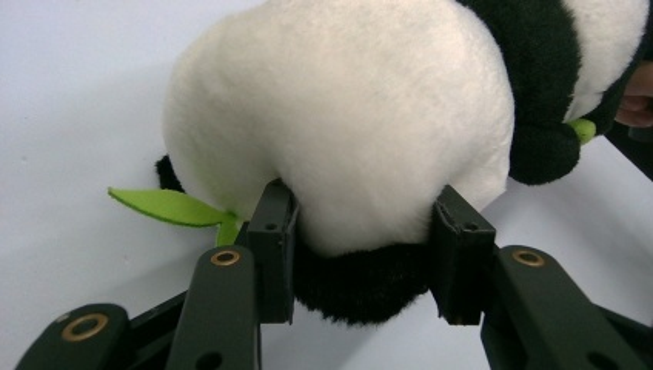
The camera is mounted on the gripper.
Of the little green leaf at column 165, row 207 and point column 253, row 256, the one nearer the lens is point column 253, row 256.
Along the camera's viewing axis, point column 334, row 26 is 8.4 cm out.
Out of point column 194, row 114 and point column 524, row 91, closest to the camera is point column 194, row 114.
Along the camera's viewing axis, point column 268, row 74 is 8.4 cm out.
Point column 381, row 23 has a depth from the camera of 8.5 cm.
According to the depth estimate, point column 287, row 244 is 7.5 cm from the camera.
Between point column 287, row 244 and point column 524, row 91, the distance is 12.0 cm.
